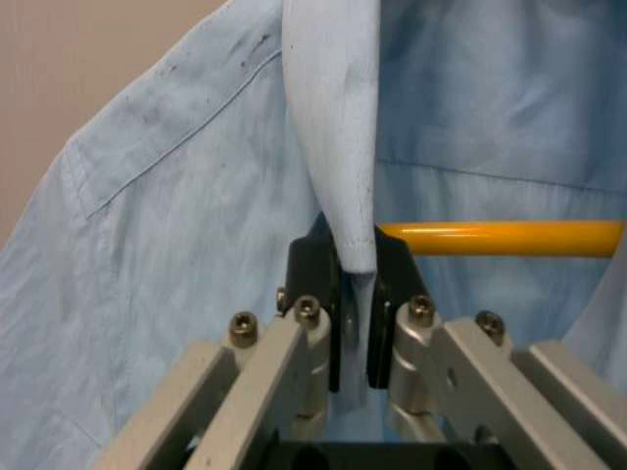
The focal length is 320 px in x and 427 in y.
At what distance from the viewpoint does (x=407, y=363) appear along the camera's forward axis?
0.304ft

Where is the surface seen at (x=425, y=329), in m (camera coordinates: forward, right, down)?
(0.089, 0.032, 0.020)

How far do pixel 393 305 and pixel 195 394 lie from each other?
0.056m

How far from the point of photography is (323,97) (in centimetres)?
10.3

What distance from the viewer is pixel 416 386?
0.093 metres

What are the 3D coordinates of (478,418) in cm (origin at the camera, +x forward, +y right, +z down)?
(7.0, 3.7, 3.0)

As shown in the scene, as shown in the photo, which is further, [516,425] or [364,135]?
[364,135]

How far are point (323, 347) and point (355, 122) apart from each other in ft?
0.165

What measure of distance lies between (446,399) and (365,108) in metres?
0.065

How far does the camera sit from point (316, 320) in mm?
91

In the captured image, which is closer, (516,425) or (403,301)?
(516,425)

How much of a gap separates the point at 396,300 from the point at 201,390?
57 millimetres

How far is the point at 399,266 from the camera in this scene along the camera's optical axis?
4.18 inches

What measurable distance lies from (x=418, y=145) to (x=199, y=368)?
5.24 inches

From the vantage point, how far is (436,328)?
84 millimetres

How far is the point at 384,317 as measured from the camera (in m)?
0.096

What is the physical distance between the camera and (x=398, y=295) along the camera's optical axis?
9.7cm

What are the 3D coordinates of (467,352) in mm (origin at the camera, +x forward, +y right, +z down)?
(72, 36, 20)

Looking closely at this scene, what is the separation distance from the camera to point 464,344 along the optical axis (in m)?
0.074

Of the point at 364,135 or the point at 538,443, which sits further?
the point at 364,135

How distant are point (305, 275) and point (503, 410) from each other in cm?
6.1
